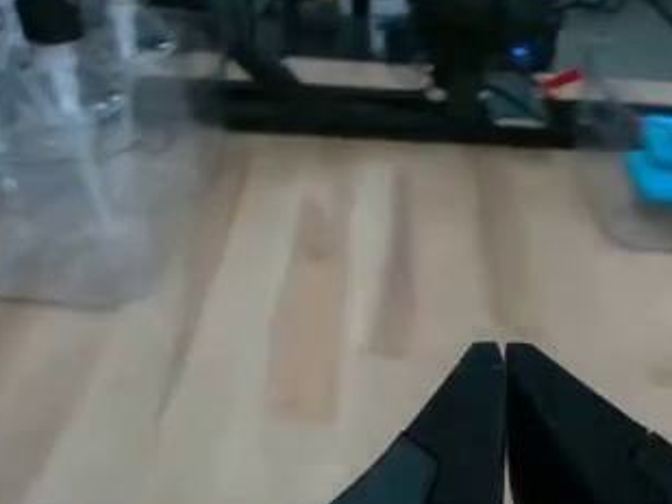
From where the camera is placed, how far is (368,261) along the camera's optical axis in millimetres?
485

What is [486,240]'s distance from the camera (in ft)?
1.65

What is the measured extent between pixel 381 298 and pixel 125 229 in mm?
160

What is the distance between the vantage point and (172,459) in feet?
1.17

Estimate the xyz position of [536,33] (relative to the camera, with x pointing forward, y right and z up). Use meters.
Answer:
(0.626, 0.182, 0.199)

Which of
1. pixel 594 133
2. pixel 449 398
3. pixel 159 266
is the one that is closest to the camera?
pixel 449 398

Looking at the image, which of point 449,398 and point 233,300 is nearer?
point 449,398

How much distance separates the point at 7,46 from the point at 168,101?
0.332 ft

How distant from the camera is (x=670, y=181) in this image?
1.671 feet

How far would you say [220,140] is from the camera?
0.62 metres

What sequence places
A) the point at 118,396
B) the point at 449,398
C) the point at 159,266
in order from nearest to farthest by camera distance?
1. the point at 449,398
2. the point at 118,396
3. the point at 159,266

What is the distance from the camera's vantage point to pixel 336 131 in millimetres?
632

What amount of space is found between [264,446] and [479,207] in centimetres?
26.6

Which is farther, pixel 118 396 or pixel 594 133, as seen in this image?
pixel 594 133

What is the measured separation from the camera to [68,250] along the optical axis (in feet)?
1.45

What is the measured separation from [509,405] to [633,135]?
0.54 m

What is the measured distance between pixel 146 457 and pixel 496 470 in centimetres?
32.0

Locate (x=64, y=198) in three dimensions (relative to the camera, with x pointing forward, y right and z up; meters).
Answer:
(0.421, -0.148, 0.029)

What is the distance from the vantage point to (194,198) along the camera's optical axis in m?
0.55

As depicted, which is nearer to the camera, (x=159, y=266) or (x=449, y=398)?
(x=449, y=398)

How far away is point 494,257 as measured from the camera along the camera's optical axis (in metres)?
0.49

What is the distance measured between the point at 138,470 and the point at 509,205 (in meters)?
0.33

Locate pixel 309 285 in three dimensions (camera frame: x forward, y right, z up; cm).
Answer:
(46.3, -1.5, -2.2)
